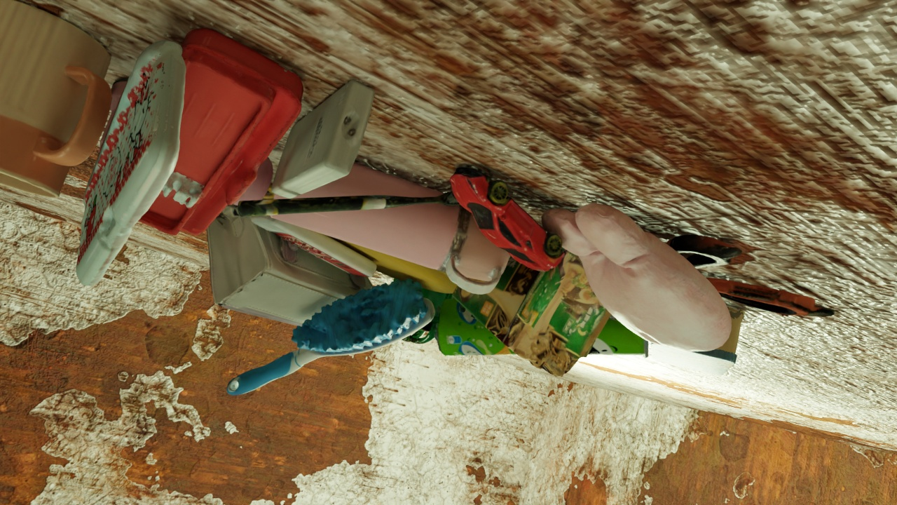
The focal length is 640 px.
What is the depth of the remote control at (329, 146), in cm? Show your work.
Edges: (346, 83), (304, 193)
True span parallel to the image plane ≈ 7.8 cm
Span in the image = √((346 - 304)² + (193 - 83)²) = 118 px
Depth = focal length × true span / span in the image = 640 × 7.8 / 118 = 42.3 cm
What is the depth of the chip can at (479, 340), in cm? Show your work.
Edges: (437, 339), (647, 342)
True span parallel to the image plane ≈ 24.0 cm
Span in the image = √((647 - 437)² + (342 - 339)²) = 210 px
Depth = focal length × true span / span in the image = 640 × 24.0 / 210 = 73.1 cm
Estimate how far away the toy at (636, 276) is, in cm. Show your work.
Edges: (550, 209), (719, 347)
True span parallel to the image plane ≈ 16.7 cm
Span in the image = √((719 - 550)² + (347 - 209)²) = 218 px
Depth = focal length × true span / span in the image = 640 × 16.7 / 218 = 49.0 cm
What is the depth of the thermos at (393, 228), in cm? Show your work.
Edges: (311, 190), (506, 263)
True span parallel to the image plane ≈ 17.3 cm
Span in the image = √((506 - 311)² + (263 - 190)²) = 208 px
Depth = focal length × true span / span in the image = 640 × 17.3 / 208 = 53.2 cm
